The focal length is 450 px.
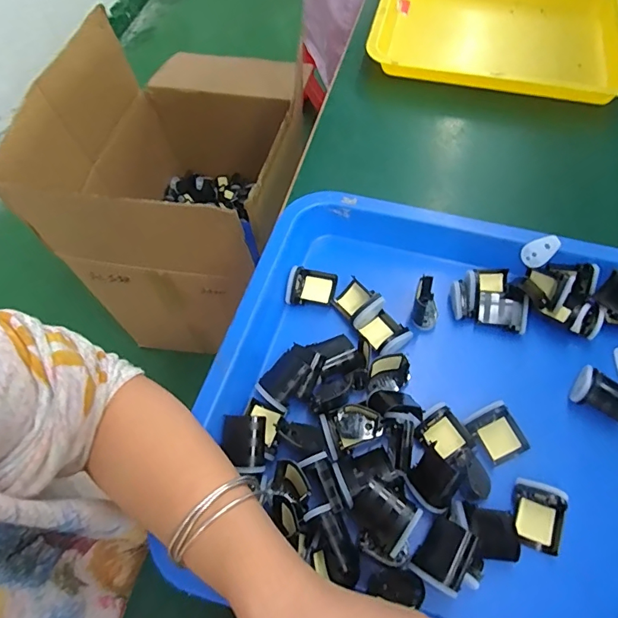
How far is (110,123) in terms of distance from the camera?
1.01m

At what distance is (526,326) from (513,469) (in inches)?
4.80

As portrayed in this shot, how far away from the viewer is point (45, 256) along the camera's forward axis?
150.5 centimetres

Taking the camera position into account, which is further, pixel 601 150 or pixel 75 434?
pixel 601 150

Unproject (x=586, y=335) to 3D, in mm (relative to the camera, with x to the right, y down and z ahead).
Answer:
(242, 23, 372)

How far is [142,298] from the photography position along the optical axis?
96.0 cm

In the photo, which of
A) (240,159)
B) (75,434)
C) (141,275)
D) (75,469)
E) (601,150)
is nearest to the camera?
(75,434)

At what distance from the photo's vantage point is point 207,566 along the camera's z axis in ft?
0.75

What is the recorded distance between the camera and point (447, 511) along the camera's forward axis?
313 mm

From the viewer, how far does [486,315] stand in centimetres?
39.0

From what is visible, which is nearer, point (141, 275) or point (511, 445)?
point (511, 445)

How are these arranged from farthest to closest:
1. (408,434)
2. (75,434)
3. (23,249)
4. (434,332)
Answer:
(23,249) → (434,332) → (408,434) → (75,434)

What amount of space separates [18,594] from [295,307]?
0.26 m

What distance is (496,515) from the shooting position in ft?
1.03

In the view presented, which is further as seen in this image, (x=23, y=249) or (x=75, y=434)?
(x=23, y=249)

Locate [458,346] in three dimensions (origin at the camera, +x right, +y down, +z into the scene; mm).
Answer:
(135, 34, 393)

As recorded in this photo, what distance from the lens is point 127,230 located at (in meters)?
0.75

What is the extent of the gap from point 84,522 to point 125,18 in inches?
85.92

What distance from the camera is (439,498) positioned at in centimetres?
30.9

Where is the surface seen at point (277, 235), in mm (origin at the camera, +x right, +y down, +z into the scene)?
(-27, -66, 415)

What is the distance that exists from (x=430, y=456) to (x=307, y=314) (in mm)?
166

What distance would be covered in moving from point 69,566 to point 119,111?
3.195ft

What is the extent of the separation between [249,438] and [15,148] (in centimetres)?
72.0
